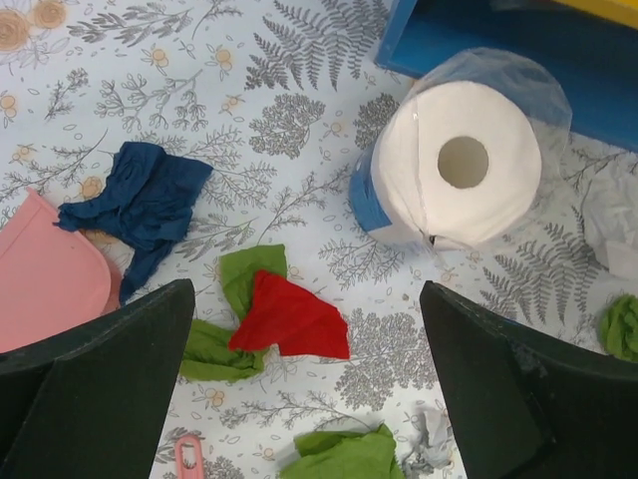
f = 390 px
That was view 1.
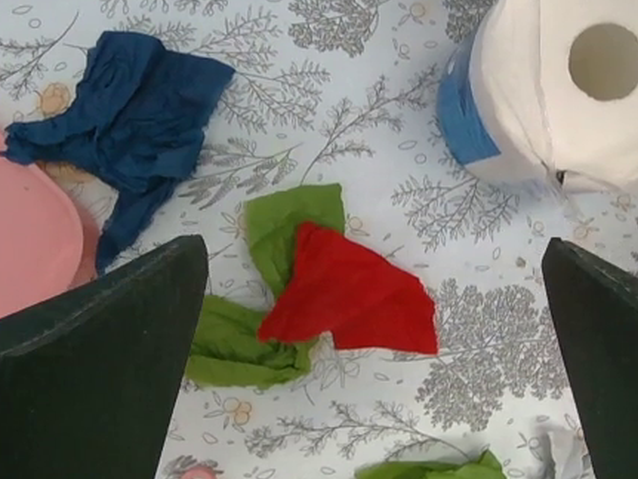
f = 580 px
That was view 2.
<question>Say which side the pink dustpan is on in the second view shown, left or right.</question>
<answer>left</answer>
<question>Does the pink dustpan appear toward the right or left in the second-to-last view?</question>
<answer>left</answer>
